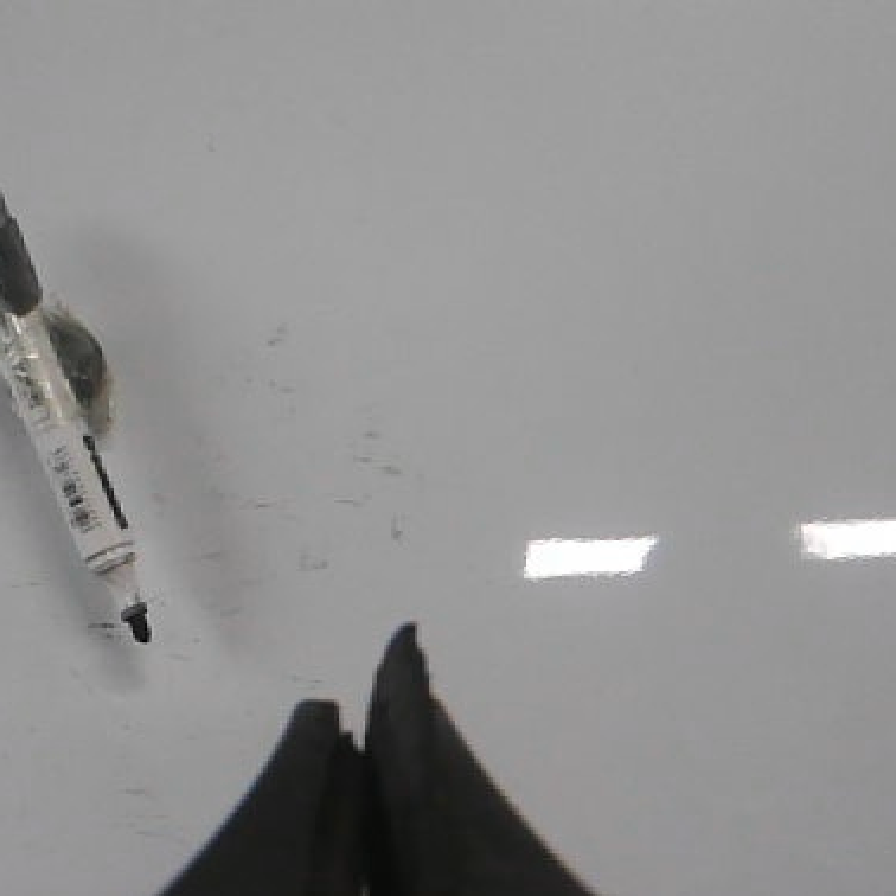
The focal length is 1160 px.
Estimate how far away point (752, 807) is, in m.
0.32
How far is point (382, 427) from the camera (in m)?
0.34
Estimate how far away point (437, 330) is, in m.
0.34
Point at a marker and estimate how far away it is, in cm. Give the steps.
Position in the image: (46, 392)
Endpoints: (21, 420), (110, 379)
Apparent size = sqrt((110 - 21)^2 + (420 - 379)^2) = 98 px
Actual size: about 2.9 cm
Depth = focal length * actual size / apparent size = 1160 * 2.9 / 98 = 34.3 cm
